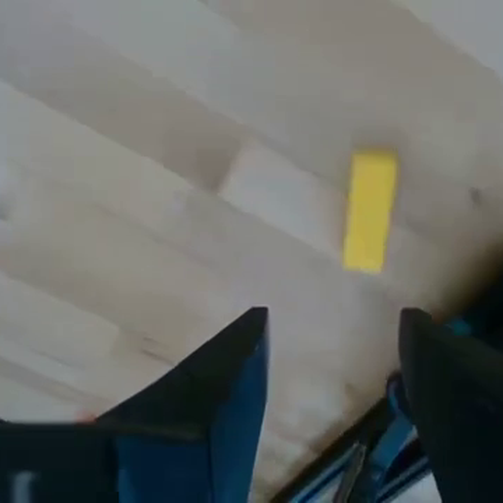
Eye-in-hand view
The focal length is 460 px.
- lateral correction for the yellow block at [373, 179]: right
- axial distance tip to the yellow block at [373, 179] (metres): 0.17
